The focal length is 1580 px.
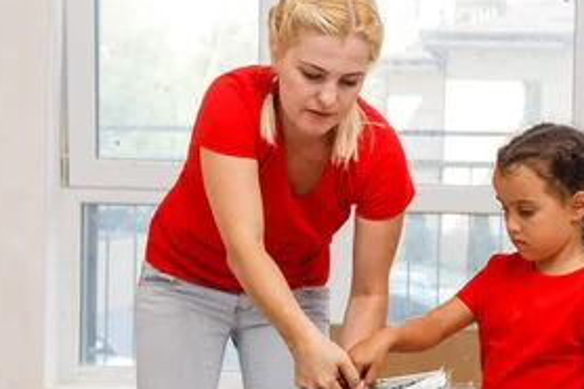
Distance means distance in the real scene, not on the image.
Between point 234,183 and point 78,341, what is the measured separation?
6.97 feet

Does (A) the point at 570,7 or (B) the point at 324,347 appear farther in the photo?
(A) the point at 570,7

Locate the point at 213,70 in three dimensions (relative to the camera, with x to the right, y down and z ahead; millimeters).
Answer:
(-219, -344, 4410)

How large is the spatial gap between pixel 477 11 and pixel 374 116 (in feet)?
5.67

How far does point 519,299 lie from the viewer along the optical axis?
7.85 ft

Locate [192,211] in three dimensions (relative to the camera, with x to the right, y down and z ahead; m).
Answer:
(-0.17, 0.03, 2.63)

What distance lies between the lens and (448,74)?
429 centimetres

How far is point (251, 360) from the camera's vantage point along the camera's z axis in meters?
2.68

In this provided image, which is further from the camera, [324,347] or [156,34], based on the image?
[156,34]

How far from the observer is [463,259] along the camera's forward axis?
4.30 meters

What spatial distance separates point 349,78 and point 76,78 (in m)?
2.13

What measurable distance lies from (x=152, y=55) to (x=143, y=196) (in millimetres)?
395

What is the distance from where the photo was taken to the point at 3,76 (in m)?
4.30

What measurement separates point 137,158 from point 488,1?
3.46ft

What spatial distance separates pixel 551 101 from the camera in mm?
4252

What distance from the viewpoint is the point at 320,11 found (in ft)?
7.65

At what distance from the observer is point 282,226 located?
8.42 ft

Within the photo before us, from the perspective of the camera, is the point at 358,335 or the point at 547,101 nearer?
the point at 358,335

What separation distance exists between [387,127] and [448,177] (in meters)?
1.71

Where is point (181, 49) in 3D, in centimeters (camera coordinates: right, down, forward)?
(-31, -40, 441)

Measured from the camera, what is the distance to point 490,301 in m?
2.44
